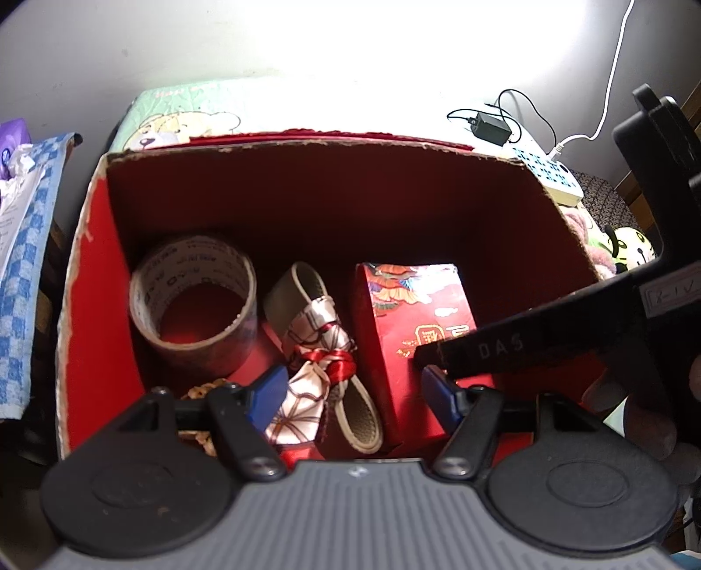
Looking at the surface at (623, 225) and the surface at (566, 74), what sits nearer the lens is the surface at (566, 74).
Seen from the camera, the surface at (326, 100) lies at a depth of 447 millimeters.
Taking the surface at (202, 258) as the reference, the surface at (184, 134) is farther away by 118 millimeters.
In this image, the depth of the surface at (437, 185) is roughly 227 millimeters.
